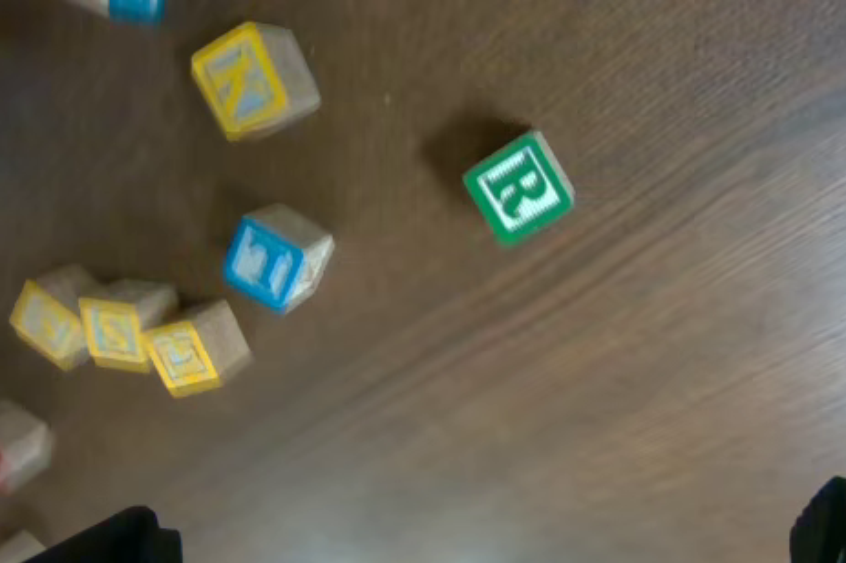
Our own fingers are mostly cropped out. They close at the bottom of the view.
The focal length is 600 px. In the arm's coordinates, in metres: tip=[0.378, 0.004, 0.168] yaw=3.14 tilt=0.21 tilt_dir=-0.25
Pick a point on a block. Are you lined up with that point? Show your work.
Block: pixel (251, 72)
Going straight down, the gripper lands at: (540, 260)
Gap right in the picture ≈ -0.108 m
Gap up in the picture ≈ 0.075 m
Picture right, in the arm's axes = (cos(yaw), sin(yaw)) = (cos(3.14), sin(3.14)) = (-1.000, 0.002)
Picture up, in the arm's axes = (-sin(yaw), cos(yaw)) = (-0.002, -1.000)
Move = gap right × picture right + gap up × picture up = -0.108 × (-1.000, 0.002) + 0.075 × (-0.002, -1.000) = (0.108, -0.075) m
New position = tip + move = (0.378, 0.004) + (0.108, -0.075) = (0.486, -0.071) m
Distance to move = √(0.108² + (-0.075)²) = 0.131 m
Lined up (within 0.02 m)? 0.131 ≥ 0.02, so no
